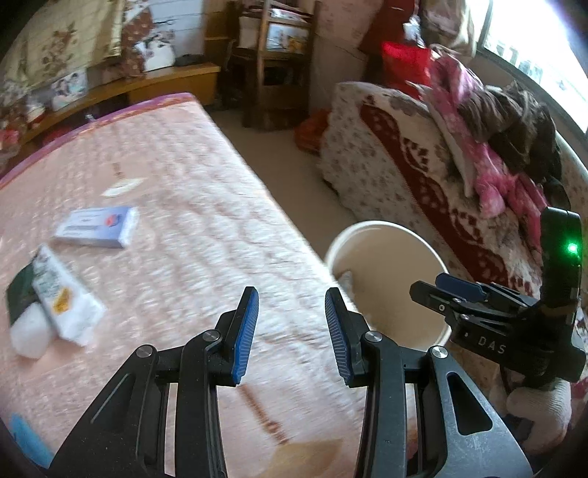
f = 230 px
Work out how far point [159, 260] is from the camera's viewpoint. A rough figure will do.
approx. 8 in

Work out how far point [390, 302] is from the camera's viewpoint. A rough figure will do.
approx. 20 in

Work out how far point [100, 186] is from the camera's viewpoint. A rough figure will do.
approx. 10 in

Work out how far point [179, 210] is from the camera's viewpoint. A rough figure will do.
approx. 10 in

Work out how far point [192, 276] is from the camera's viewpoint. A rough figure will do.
approx. 8 in

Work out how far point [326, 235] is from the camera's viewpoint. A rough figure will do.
approx. 33 in

